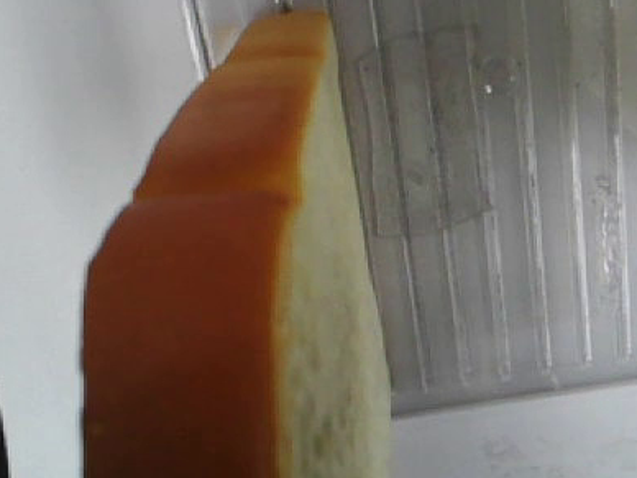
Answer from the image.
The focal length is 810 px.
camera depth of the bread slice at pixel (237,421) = 78 mm
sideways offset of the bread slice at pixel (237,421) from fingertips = left 9 mm
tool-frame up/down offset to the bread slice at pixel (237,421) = up 27 mm
